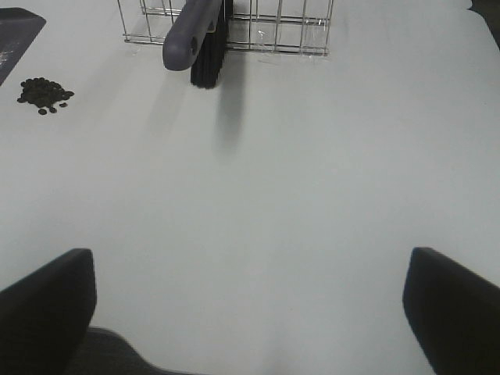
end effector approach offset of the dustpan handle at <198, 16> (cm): 31.4
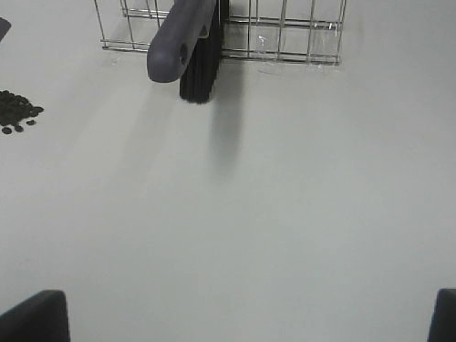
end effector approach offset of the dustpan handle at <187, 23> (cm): 30.5
